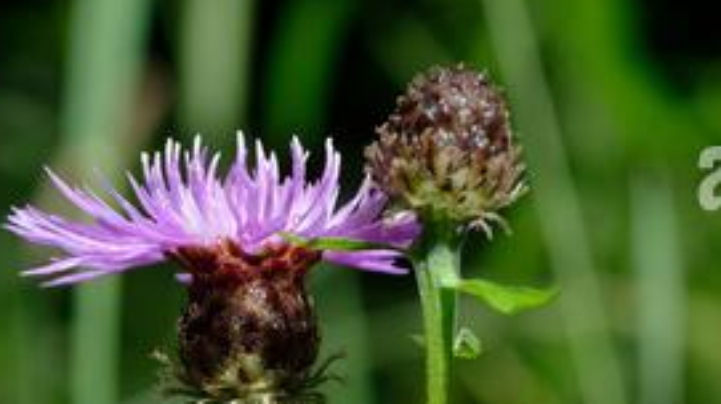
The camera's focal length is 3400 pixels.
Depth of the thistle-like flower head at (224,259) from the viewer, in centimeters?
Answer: About 33.6 cm.
